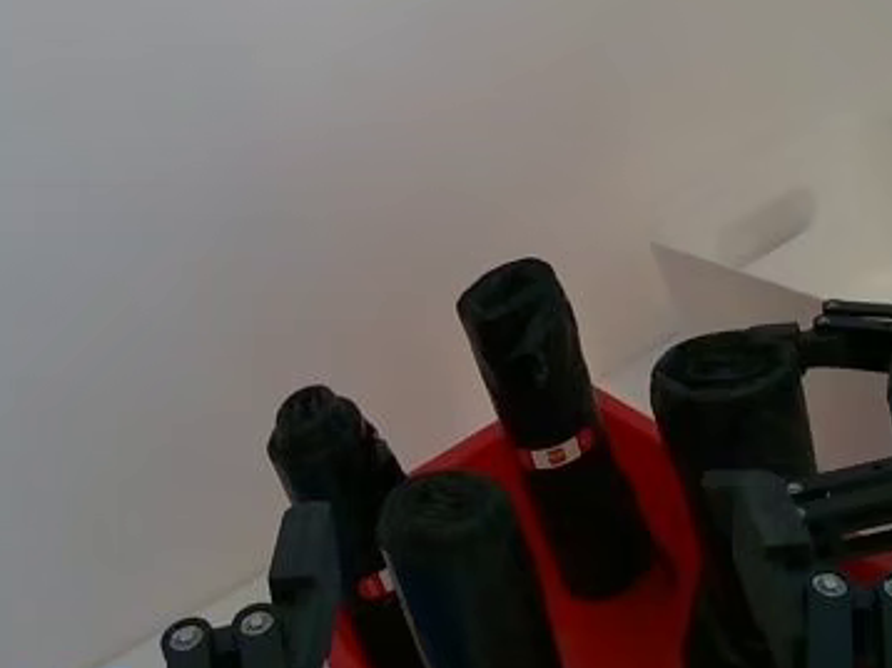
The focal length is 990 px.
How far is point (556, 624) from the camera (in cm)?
44.7
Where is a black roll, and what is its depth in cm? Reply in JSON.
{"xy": [449, 524], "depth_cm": 27.3}
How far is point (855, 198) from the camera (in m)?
0.62
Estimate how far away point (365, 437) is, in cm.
36.4
